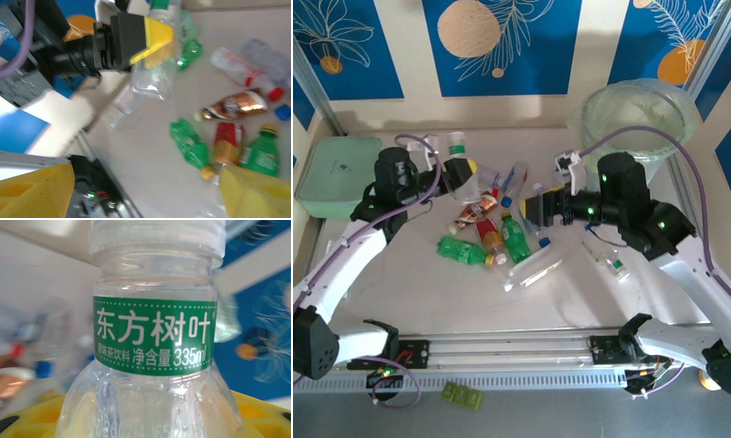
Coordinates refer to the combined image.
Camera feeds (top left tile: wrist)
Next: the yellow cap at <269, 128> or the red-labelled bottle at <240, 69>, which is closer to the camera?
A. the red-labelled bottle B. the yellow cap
B
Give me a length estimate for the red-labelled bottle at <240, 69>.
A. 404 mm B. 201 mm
B
